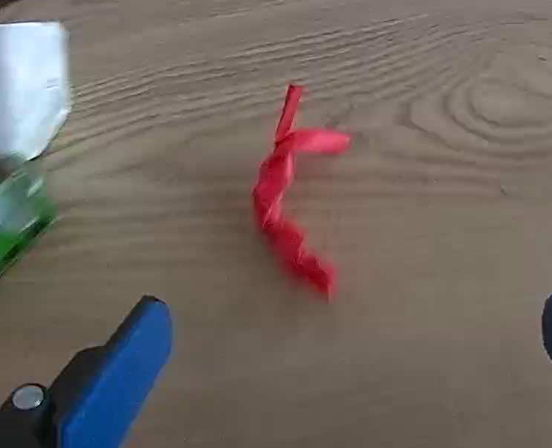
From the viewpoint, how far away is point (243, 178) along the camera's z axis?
171mm

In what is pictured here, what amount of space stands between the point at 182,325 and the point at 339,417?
0.057 m

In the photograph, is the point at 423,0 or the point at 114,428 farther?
the point at 423,0

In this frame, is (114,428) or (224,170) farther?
(224,170)

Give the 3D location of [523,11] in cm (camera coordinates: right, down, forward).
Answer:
(12.6, -11.0, 19.4)

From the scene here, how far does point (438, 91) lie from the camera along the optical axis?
6.92 inches

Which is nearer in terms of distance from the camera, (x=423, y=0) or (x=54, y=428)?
(x=54, y=428)

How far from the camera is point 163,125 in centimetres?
19.3

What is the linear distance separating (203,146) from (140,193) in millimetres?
32

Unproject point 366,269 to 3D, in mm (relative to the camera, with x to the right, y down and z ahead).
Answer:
(28, 15, 144)

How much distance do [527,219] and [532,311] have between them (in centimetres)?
3.4

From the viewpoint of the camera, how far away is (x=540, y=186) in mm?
145

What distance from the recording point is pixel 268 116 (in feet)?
0.607

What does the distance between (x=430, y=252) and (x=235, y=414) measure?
80 mm

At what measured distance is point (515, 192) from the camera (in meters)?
0.146

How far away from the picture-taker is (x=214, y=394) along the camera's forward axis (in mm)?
133

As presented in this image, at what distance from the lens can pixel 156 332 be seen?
113 millimetres

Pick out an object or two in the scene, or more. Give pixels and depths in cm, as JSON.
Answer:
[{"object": "white bag", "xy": [7, 88], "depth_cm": 15.7}, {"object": "red twisted ribbon", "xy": [269, 191], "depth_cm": 14.9}]
